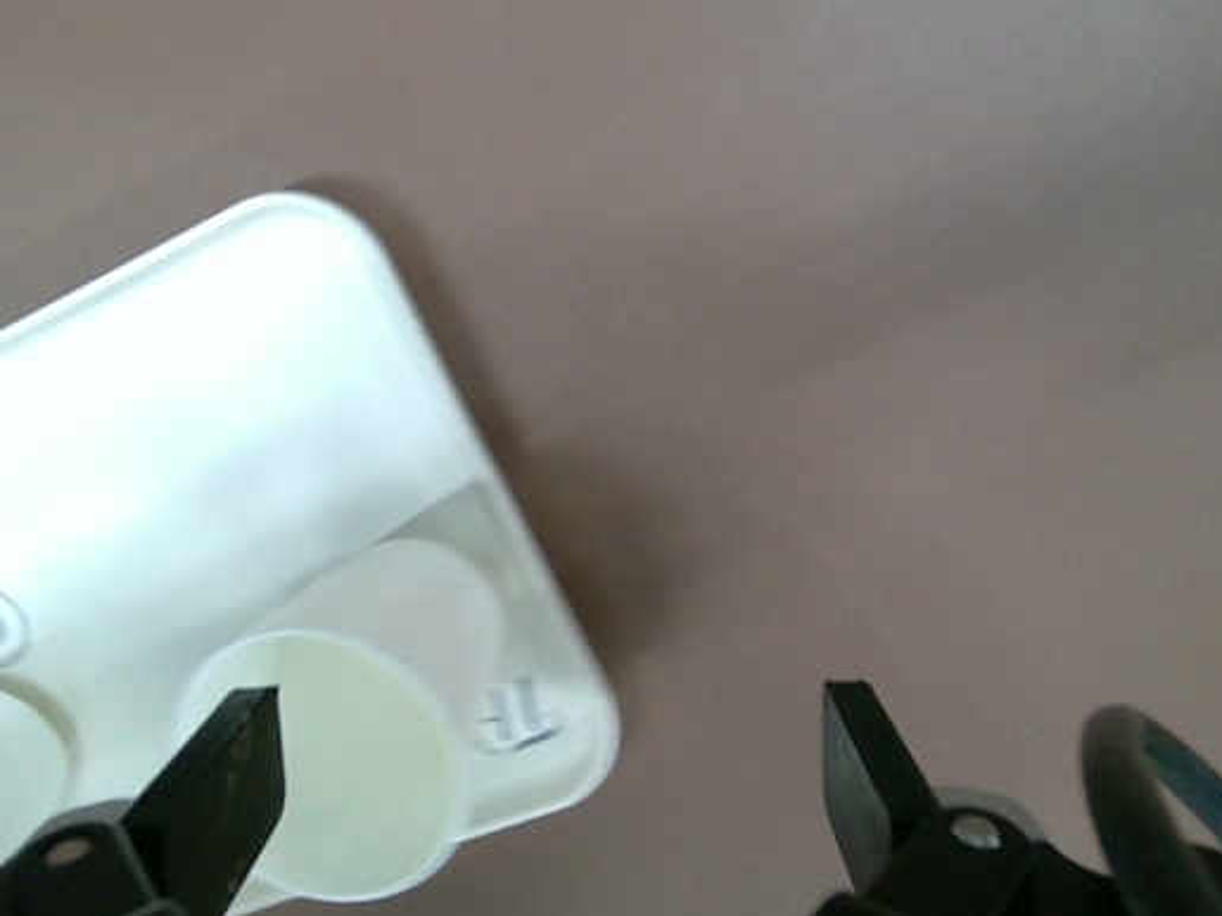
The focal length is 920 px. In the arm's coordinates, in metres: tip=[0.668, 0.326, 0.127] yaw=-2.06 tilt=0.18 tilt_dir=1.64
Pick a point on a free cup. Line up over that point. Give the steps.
Free cup: at (335, 777)
Going straight down, the gripper lands at: (635, 472)
Error right in the picture ~ -0.062 m
Error up in the picture ~ -0.048 m
Picture right, in the arm's axes = (cos(yaw), sin(yaw)) = (cos(-2.06), sin(-2.06)) = (-0.470, -0.883)
Picture up, in the arm's axes = (-sin(yaw), cos(yaw)) = (0.883, -0.470)
Move = error right * picture right + error up * picture up = -0.062 * (-0.470, -0.883) + (-0.048) * (0.883, -0.470) = (-0.013, 0.077) m
New position = tip + move = (0.668, 0.326) + (-0.013, 0.077) = (0.655, 0.403) m
Length of the move = sqrt((-0.013)**2 + 0.077**2) = 0.078 m
Lined up before moving (within 0.02 m)? 0.078 >= 0.02, so no
